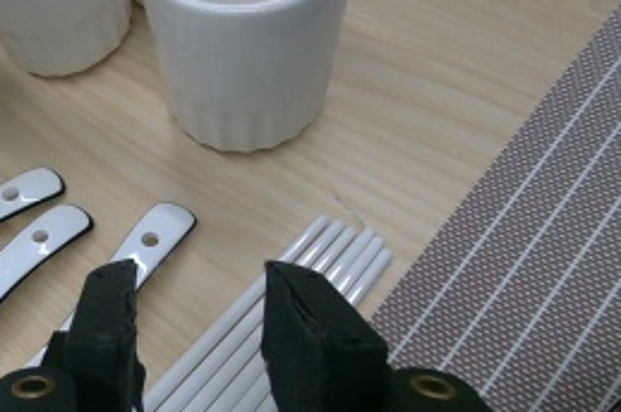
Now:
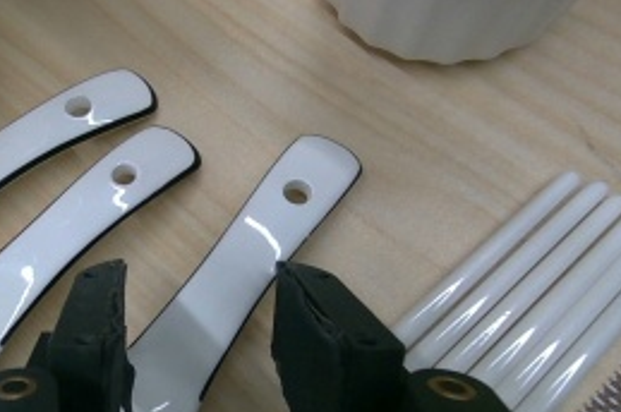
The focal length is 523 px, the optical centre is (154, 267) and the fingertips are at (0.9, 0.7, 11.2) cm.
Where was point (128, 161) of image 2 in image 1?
[43, 227]
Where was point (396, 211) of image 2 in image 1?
[220, 247]
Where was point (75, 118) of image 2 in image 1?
[8, 202]
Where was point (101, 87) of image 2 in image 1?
[27, 179]
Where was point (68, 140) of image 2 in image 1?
[4, 216]
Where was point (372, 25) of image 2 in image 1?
[197, 130]
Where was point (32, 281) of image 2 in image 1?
out of view
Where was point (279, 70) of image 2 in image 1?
[146, 162]
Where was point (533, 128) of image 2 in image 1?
[304, 189]
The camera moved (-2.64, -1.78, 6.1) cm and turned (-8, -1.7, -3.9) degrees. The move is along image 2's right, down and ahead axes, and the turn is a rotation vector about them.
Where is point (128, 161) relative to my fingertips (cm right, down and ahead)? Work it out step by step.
Same point in image 1: (43, 227)
Lens distortion: small
Corrected for the turn = (43, 227) rotated by (8, 1.7, 3.9) degrees = (62, 146)
Disparity in x = 62 - 128 = -66 px
Pixels from centre = 62 - 154 = -92 px
Depth = (focal length × move right - pixels from centre × move ahead) / disparity = (523 × (-2.64) - (-92) × 6.1) / (-66) = (-1380.72 - (-561.2)) / (-66) = -819.52 / (-66) = 12.4 cm
Right of the camera = (x - centre x) × depth / focal length = (128 - 154) × 12.4 / 523 = -0.6 cm
Down from the camera = (y - centre y) × depth / focal length = (161 - 267) × 12.4 / 523 = -2.5 cm
From the fingertips = (right, down, depth) - fingertips = (-0.6, -2.5, 12.4) - (0.9, 0.7, 11.2) = (-1.5, -3.2, 1.2) cm
Between the fingers? no
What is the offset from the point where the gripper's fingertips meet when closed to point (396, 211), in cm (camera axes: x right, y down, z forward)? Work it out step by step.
Same point in image 1: (220, 247)
Lens distortion: small
Corrected for the turn = (220, 247) rotated by (8, 1.7, 3.9) degrees = (241, 178)
Disparity in x = 241 - 396 = -155 px
Pixels from centre = 241 - 154 = 87 px
Depth = (focal length × move right - pixels from centre × move ahead) / disparity = (523 × (-2.64) - 87 × 6.1) / (-155) = (-1380.72 - 530.7) / (-155) = -1911.42 / (-155) = 12.3 cm
Right of the camera = (x - centre x) × depth / focal length = (396 - 154) × 12.3 / 523 = 5.7 cm
Down from the camera = (y - centre y) × depth / focal length = (211 - 267) × 12.3 / 523 = -1.3 cm
From the fingertips = (right, down, depth) - fingertips = (5.7, -1.3, 12.3) - (0.9, 0.7, 11.2) = (4.8, -2.0, 1.1) cm
Between the fingers? no
